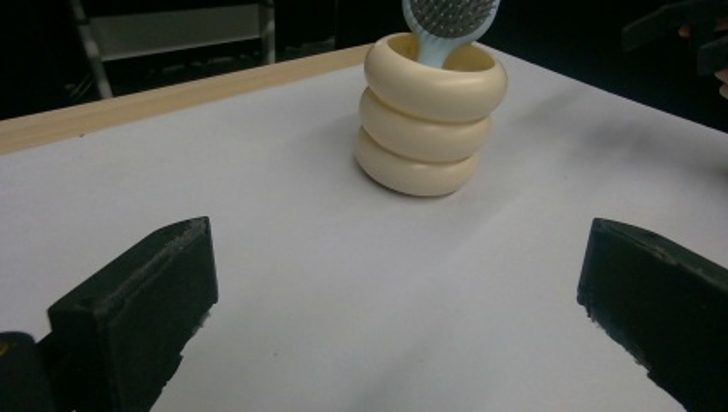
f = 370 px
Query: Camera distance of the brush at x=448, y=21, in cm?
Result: 26.2 centimetres
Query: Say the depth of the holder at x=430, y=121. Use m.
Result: 0.249 metres
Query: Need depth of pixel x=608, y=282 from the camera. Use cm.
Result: 7.8 centimetres
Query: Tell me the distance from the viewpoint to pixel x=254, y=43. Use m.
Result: 2.094 metres
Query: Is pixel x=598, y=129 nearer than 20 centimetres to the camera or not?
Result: no
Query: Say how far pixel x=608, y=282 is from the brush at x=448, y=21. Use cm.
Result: 23.6 centimetres
